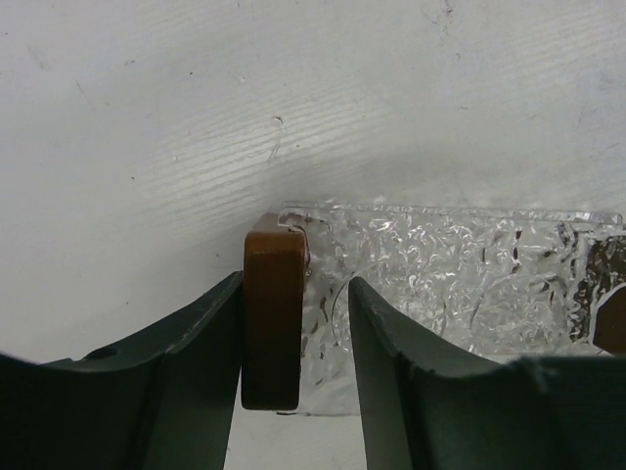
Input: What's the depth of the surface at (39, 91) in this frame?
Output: 17.8 centimetres
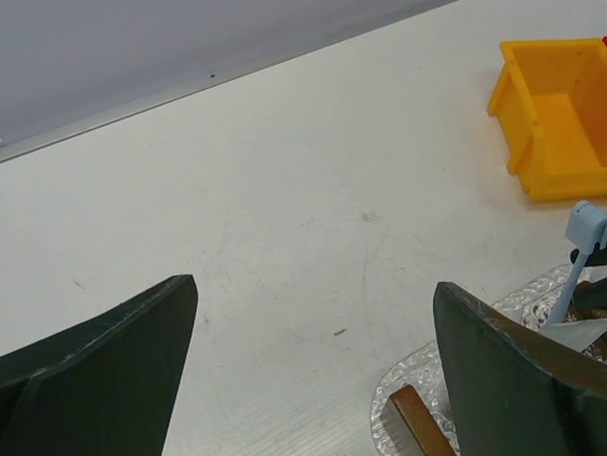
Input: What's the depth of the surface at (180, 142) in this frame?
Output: 57.3 centimetres
